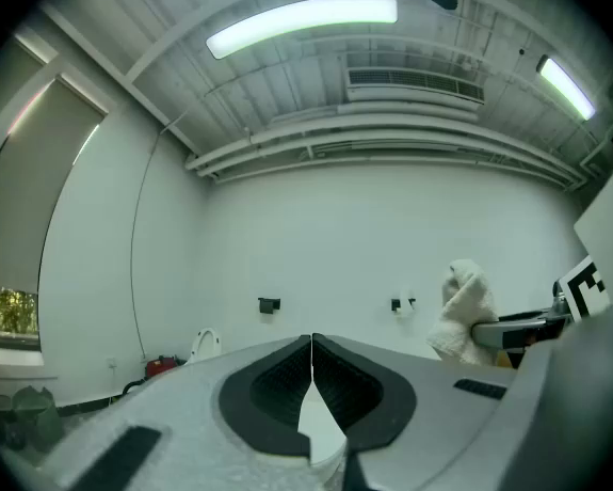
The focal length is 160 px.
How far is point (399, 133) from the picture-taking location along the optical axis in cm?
119.6

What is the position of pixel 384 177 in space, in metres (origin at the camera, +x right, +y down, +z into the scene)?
(0.787, -0.696, 1.489)

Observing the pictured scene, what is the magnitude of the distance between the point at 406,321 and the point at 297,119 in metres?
2.072

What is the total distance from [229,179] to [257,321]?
5.632 feet

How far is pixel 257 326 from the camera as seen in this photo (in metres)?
1.363

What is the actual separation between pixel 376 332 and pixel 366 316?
162 mm

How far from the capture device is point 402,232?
1309mm

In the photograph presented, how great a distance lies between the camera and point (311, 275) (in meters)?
1.384

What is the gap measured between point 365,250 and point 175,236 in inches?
77.34

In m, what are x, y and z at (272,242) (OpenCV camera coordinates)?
(-0.335, -0.028, 1.559)

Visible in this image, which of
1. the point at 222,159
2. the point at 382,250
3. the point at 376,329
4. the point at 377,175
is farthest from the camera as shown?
the point at 222,159

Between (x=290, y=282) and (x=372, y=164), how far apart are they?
147.0 cm

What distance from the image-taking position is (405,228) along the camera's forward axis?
1311 mm

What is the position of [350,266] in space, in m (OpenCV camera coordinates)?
(0.373, 0.176, 1.335)

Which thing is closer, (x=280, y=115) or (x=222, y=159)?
(x=280, y=115)

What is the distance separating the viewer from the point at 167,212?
1405 mm

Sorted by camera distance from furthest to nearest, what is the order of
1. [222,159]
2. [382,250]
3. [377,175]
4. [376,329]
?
[222,159]
[377,175]
[382,250]
[376,329]

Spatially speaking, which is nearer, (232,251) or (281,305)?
(281,305)

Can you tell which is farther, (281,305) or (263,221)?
(263,221)

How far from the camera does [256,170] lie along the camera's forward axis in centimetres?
181.7

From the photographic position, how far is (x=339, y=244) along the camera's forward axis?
140.6cm

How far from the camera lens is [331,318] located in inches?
49.19

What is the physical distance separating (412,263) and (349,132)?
1.282m
